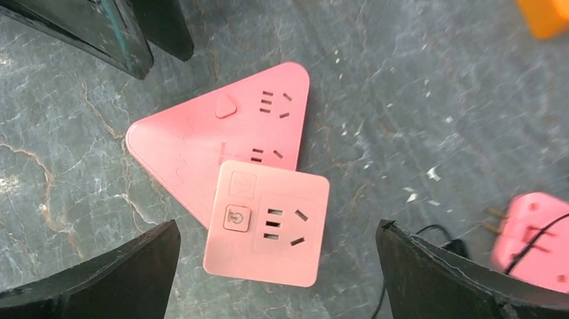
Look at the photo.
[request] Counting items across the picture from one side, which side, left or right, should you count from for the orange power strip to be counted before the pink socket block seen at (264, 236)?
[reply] Right
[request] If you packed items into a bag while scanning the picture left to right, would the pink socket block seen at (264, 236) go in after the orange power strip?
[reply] No
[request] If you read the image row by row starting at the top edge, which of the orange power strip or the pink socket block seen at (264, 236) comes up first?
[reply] The orange power strip
